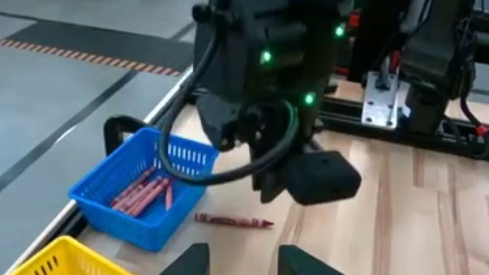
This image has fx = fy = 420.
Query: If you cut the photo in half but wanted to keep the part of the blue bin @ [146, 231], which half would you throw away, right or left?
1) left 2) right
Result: 2
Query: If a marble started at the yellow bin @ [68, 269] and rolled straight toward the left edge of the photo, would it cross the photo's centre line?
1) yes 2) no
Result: 2
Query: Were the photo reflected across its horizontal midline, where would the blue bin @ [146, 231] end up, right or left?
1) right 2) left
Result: 2
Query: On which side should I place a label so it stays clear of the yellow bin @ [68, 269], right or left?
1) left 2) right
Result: 2
